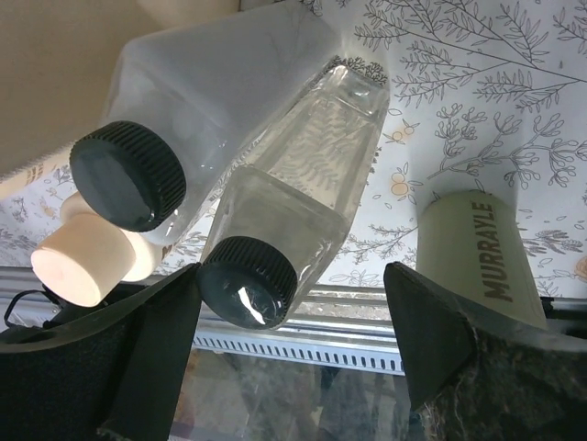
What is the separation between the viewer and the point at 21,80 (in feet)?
0.46

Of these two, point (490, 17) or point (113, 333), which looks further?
point (490, 17)

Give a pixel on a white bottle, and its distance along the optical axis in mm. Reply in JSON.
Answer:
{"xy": [197, 101], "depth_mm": 109}

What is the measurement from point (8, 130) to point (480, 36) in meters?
0.24

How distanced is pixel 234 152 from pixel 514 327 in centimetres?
9.3

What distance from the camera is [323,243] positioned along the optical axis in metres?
0.12

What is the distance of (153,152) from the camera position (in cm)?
10.9

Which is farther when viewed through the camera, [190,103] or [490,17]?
[490,17]

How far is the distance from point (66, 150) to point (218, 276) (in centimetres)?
9.9

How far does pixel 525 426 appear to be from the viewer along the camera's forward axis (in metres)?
0.07

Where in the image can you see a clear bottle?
(293, 197)

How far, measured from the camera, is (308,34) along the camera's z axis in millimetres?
202

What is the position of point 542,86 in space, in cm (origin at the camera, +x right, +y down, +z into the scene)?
(14.9, -8.4, 21.5)

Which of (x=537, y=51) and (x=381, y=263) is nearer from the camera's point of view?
(x=537, y=51)

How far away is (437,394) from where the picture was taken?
100 mm

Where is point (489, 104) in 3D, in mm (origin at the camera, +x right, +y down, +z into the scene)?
(124, -78, 229)

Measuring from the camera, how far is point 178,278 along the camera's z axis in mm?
126

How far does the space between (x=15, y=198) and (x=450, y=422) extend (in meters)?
0.53

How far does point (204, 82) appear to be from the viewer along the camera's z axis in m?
0.11
